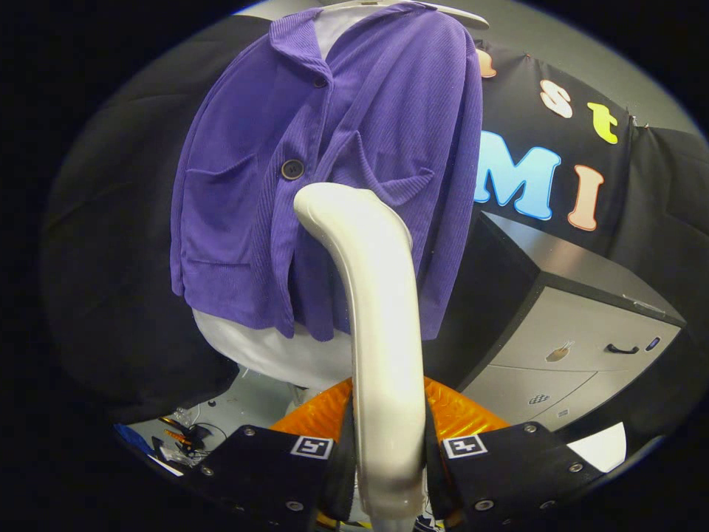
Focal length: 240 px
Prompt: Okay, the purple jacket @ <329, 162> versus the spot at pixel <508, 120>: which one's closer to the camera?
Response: purple jacket @ <329, 162>

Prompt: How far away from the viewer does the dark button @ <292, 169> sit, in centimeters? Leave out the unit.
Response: 19.5

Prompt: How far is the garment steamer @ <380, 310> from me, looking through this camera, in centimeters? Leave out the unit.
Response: 10.5

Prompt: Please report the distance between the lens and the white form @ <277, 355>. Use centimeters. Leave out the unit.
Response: 29.4

